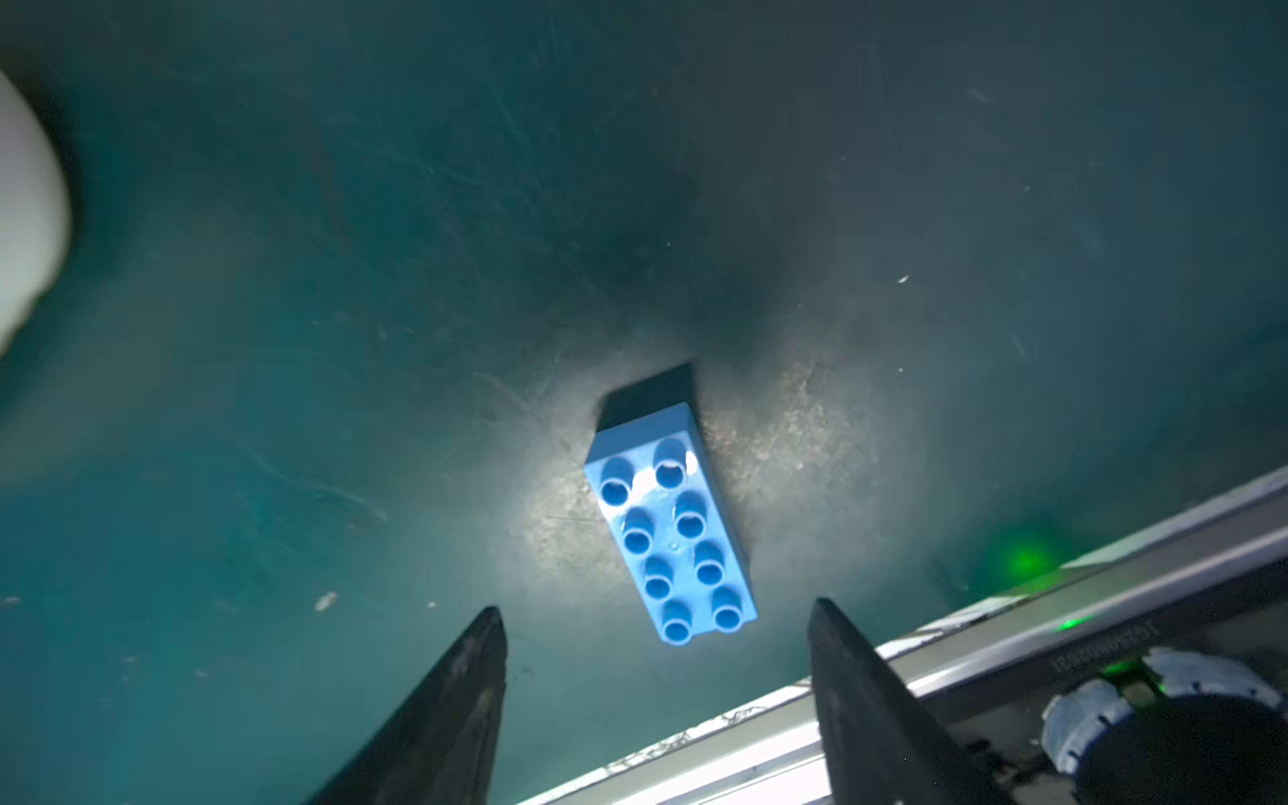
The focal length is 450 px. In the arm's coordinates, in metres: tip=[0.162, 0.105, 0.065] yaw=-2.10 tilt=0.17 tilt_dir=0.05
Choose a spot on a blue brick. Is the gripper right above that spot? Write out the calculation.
Blue brick: pixel (651, 479)
Going straight down, the gripper lands at: (654, 516)
Error right in the image: about -0.001 m
Error up in the image: about 0.012 m
Image right, in the arm's axes = (cos(yaw), sin(yaw)) = (cos(-2.10), sin(-2.10)) = (-0.505, -0.863)
Image up, in the arm's axes = (-sin(yaw), cos(yaw)) = (0.863, -0.505)
Move = error right * image right + error up * image up = -0.001 * (-0.505, -0.863) + 0.012 * (0.863, -0.505) = (0.011, -0.005) m
Goal = tip + move = (0.162, 0.105) + (0.011, -0.005) = (0.173, 0.100) m
Distance to move = sqrt(0.011^2 + (-0.005)^2) = 0.012 m
Lined up (within 0.02 m)? 0.012 < 0.02, so yes
